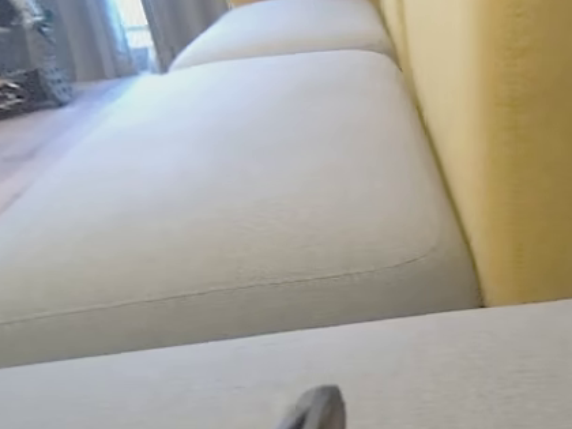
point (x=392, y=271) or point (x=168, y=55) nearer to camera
Point (x=392, y=271).
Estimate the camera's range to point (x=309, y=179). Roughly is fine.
Roughly 819 millimetres.
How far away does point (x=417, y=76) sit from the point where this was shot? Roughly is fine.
Roughly 1267 millimetres.
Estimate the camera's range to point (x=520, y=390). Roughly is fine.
Roughly 352 millimetres.
